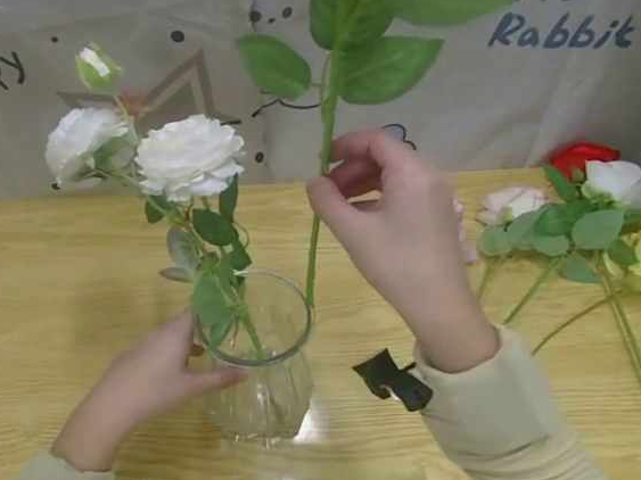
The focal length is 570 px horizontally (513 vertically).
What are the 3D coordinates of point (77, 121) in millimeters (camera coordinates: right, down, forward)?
(-169, -93, 379)

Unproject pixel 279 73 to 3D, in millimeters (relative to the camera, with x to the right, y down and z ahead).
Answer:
(-21, -94, 291)

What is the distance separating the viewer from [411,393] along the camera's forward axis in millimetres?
326

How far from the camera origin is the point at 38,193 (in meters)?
0.708

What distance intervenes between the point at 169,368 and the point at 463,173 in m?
0.547

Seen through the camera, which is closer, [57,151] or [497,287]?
[57,151]

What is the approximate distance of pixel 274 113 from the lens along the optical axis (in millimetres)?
671

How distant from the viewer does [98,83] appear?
37.1 cm

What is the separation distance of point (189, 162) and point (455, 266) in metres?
0.173

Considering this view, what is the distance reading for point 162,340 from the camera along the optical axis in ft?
1.289

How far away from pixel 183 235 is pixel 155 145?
0.089m

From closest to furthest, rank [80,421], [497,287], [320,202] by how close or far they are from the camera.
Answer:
[320,202] < [80,421] < [497,287]

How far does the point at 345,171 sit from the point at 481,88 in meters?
0.458

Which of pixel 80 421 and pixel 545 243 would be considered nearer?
pixel 80 421

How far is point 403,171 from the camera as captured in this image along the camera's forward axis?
0.291 meters

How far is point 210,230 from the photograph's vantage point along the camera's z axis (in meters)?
0.412

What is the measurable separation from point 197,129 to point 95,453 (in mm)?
239

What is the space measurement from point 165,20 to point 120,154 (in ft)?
0.666

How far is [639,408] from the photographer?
59.8 cm

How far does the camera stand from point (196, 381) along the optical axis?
39.9cm

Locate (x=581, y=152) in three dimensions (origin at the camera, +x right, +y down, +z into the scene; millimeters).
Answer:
(317, -119, 762)

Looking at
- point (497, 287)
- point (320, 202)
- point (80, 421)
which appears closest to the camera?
point (320, 202)

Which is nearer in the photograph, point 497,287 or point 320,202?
point 320,202
